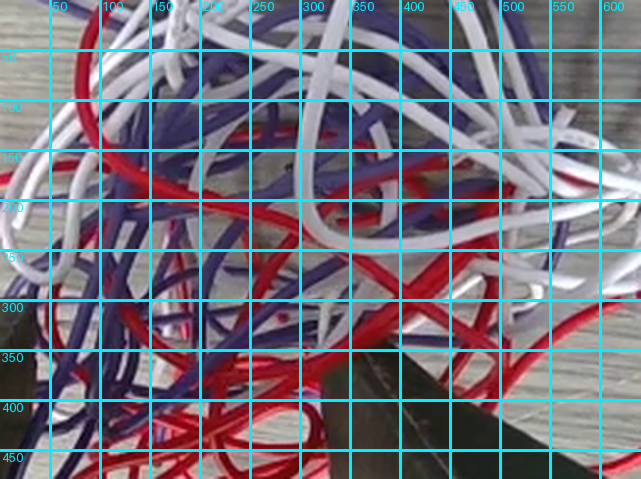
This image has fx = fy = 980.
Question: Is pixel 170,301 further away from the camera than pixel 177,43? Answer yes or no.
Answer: yes

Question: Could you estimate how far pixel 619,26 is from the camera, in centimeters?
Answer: 14.6

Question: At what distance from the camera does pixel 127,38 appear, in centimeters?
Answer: 13.9

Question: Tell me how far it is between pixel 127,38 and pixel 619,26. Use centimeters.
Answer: 7.1

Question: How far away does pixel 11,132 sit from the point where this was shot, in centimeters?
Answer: 17.4

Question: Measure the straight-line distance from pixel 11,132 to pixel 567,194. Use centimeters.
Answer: 10.0

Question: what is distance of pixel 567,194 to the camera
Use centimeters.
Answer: 13.0

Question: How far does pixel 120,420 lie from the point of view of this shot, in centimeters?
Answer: 14.8

